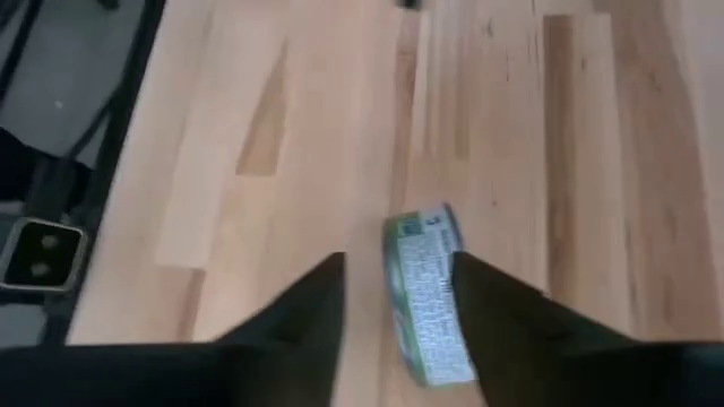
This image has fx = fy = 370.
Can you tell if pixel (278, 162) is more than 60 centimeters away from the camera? no
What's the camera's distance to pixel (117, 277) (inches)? I'd say 10.2 inches.
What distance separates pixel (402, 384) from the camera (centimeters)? About 21.2 centimeters from the camera.
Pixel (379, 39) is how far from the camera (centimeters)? The camera is 27.8 centimeters from pixel (379, 39).
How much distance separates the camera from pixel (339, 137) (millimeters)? It's roughly 261 millimeters from the lens.
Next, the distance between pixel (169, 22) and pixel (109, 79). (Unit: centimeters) Around 7.1 centimeters.
